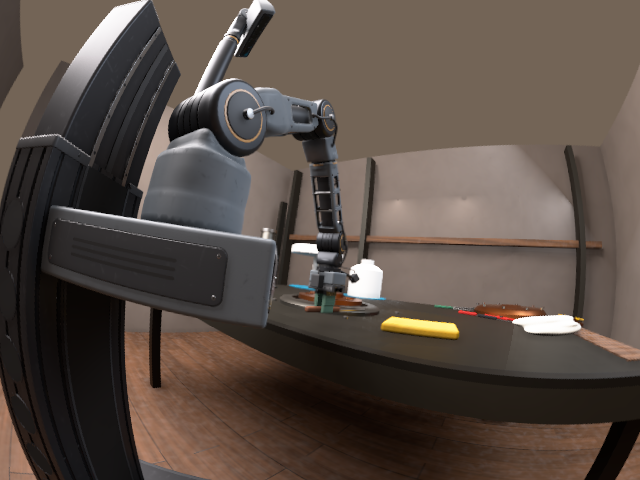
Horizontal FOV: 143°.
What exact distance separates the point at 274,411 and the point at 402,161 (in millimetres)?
2769

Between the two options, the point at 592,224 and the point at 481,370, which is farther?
the point at 592,224

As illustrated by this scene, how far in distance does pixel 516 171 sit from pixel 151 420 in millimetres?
3457

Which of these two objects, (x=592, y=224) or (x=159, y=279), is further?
(x=592, y=224)

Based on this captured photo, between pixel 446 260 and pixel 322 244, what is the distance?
206.2 cm

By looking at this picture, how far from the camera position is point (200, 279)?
0.202m

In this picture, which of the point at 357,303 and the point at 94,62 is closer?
the point at 94,62

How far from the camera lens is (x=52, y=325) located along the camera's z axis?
18.5cm

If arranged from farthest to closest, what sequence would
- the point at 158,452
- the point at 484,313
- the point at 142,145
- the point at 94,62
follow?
the point at 484,313, the point at 158,452, the point at 142,145, the point at 94,62

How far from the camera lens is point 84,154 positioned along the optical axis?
225 millimetres

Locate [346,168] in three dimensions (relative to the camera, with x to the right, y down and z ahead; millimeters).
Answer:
(348, -939, 3257)

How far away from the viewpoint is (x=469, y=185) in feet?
7.536

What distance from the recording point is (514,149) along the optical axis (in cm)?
202.4

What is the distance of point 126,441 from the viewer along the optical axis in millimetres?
305

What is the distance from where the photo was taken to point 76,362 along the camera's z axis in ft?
0.730

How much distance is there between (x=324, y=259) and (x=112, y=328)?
0.539 metres

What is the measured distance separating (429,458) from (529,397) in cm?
108.2

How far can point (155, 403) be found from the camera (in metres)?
1.015

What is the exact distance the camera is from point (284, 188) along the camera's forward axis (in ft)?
12.280

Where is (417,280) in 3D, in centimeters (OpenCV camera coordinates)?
(100.0, 41.5, 247.2)

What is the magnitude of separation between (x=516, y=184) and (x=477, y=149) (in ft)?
1.893

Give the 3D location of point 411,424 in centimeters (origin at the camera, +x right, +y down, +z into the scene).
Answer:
(56.1, 113.1, 121.3)

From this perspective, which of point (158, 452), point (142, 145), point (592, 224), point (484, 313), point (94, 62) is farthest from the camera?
point (592, 224)
